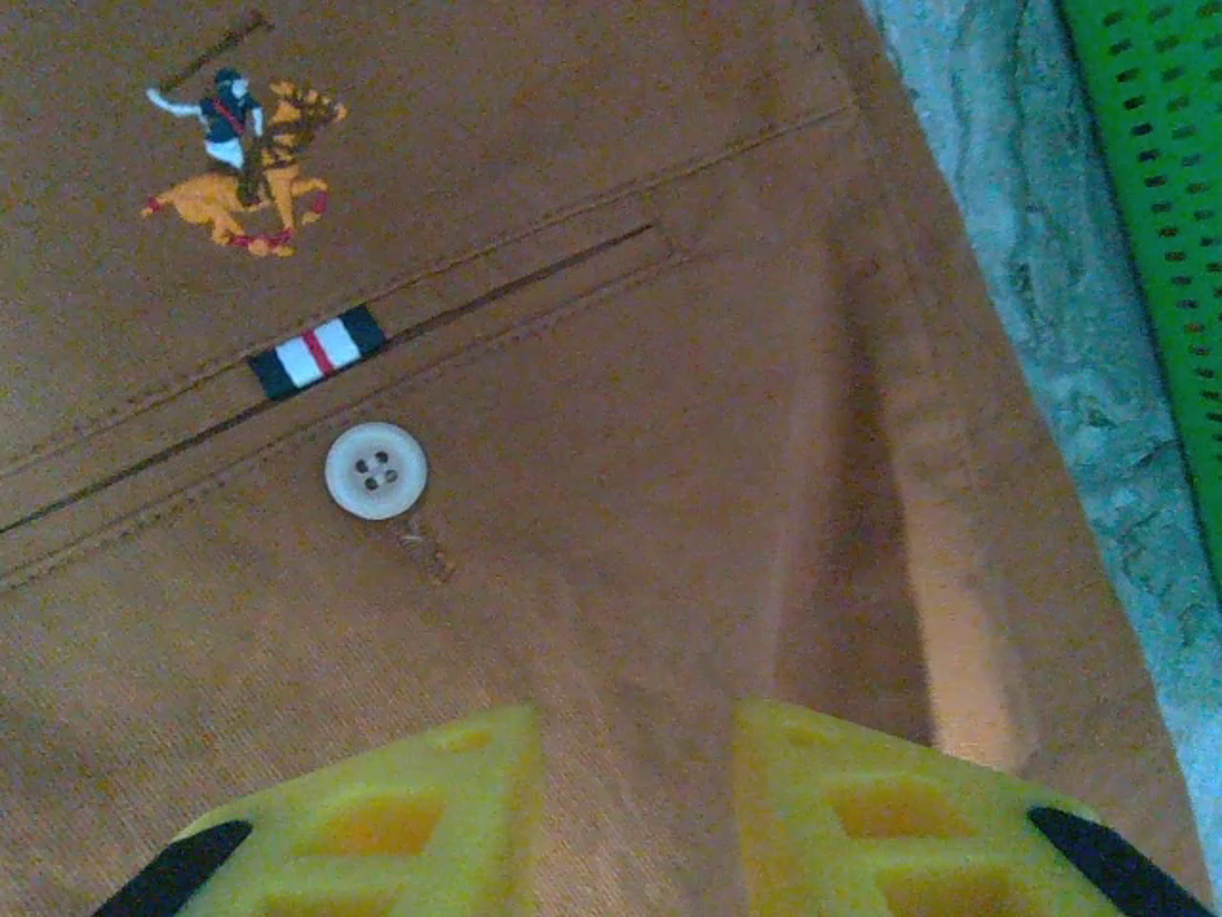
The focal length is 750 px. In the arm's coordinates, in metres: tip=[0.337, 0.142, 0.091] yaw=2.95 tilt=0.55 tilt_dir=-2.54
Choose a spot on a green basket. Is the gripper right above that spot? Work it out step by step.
Green basket: at (1146, 211)
Going straight down, the gripper lands at: (504, 615)
Error right in the image ≈ 0.183 m
Error up in the image ≈ 0.098 m
Image right, in the arm's axes = (cos(yaw), sin(yaw)) = (cos(2.95), sin(2.95)) = (-0.982, 0.190)
Image up, in the arm's axes = (-sin(yaw), cos(yaw)) = (-0.190, -0.982)
Move = error right · image right + error up · image up = 0.183 · (-0.982, 0.190) + 0.098 · (-0.190, -0.982) = (-0.198, -0.061) m
Target = tip + move = (0.337, 0.142) + (-0.198, -0.061) = (0.139, 0.081) m
Length of the move = √((-0.198)² + (-0.061)²) = 0.207 m
Lined up (within 0.02 m)? 0.207 ≥ 0.02, so no
